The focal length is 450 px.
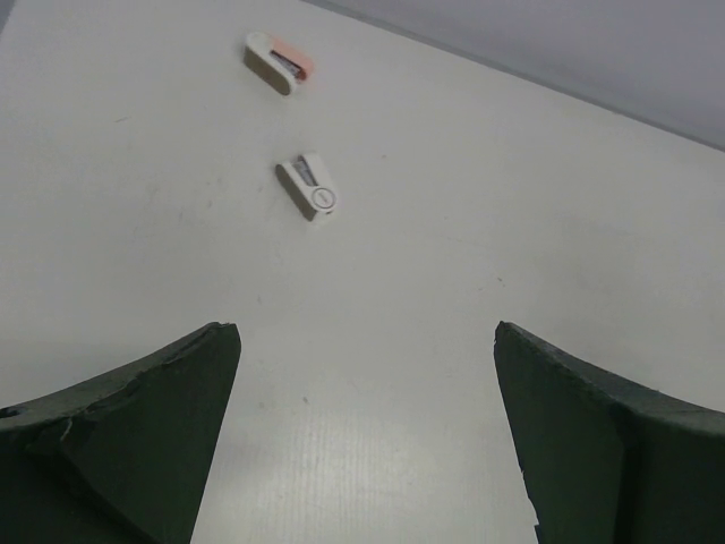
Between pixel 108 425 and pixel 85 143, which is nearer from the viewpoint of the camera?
pixel 108 425

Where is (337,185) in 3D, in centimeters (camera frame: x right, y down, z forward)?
(-2.5, -8.8, 43.1)

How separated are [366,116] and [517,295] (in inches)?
9.70

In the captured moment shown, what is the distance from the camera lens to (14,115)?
1.151 ft

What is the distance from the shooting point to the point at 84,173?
0.355m

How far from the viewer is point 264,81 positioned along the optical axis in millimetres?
439

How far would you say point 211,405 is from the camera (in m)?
0.126

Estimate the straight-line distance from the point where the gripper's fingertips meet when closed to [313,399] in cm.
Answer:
23.3

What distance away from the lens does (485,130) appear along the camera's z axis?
0.523 meters

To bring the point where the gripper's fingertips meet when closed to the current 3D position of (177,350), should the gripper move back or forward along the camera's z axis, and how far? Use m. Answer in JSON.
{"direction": "back", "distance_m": 0.036}

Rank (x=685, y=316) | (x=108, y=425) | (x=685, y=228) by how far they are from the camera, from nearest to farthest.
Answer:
(x=108, y=425)
(x=685, y=316)
(x=685, y=228)

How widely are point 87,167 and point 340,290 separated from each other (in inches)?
9.11

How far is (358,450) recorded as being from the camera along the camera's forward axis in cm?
36.3

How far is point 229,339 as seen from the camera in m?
0.142

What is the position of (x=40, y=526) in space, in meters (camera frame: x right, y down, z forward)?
(-0.048, 0.037, 0.066)

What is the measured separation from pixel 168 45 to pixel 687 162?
70.3 cm

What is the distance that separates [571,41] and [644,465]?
24.06 inches

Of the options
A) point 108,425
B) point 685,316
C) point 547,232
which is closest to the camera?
point 108,425

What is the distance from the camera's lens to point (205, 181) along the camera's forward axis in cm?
38.7

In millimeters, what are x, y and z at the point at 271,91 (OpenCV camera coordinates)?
(-91, -184, 439)

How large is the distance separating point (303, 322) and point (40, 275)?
19.9cm

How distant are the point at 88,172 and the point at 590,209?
21.15 inches

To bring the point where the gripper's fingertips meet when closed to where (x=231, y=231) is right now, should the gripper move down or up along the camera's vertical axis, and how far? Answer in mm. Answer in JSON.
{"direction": "up", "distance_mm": 56}

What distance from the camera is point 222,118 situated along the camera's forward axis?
411mm

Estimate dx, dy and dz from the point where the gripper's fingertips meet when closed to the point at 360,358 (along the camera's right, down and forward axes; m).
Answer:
(-0.002, 0.053, 0.238)

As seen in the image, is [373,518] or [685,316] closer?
[373,518]

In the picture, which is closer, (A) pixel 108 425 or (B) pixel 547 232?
(A) pixel 108 425
